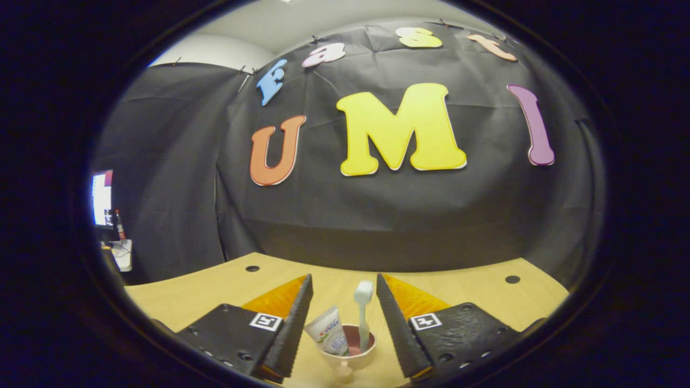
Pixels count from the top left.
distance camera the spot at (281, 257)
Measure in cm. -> 68.0 cm
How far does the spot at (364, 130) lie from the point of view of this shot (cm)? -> 50.0 cm
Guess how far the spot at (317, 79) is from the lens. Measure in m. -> 0.578 m
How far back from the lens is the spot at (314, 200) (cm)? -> 58.0 cm
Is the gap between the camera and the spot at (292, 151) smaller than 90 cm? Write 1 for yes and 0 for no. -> 1
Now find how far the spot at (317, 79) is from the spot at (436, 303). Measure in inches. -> 33.5 in
